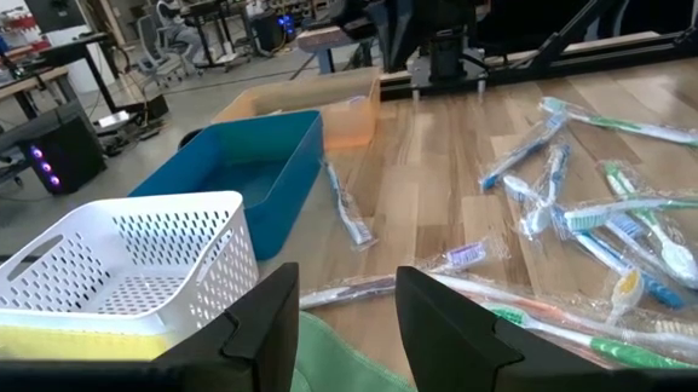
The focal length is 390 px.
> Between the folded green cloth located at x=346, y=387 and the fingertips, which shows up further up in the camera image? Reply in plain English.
In the camera image, the fingertips appear further up.
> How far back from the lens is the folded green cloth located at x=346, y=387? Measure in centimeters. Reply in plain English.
Looking through the camera, the folded green cloth located at x=346, y=387 is about 25.9 cm away.
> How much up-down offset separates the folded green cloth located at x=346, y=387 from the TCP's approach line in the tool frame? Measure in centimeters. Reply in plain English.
Viewed through the wrist-mounted camera, the folded green cloth located at x=346, y=387 is displaced vertically from the gripper's boresight by 13.7 cm down.
